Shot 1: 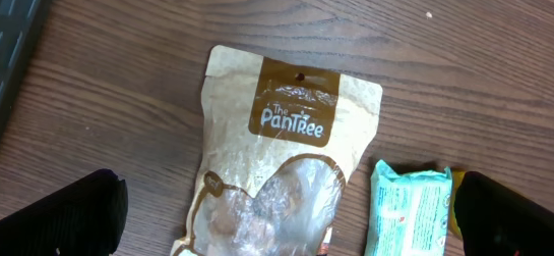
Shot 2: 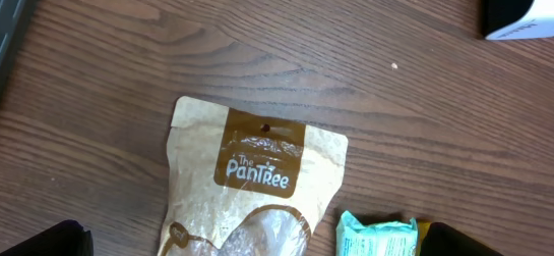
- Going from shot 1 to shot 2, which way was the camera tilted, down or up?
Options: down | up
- up
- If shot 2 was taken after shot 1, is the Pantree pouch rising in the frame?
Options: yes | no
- no
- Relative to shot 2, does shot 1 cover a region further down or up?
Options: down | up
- down
